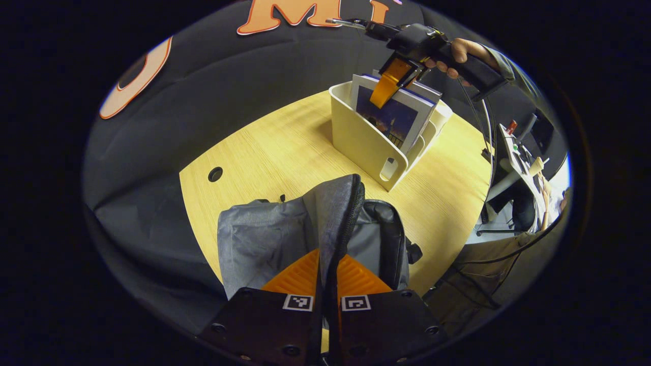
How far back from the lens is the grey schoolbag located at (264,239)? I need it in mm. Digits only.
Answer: 299
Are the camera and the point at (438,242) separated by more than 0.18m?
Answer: yes
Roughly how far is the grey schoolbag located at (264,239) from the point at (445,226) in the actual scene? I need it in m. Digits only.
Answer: 0.430
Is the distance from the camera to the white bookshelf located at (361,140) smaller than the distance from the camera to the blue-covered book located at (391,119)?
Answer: no
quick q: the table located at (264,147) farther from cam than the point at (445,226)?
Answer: yes
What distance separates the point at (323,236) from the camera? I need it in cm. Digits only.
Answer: 12.8
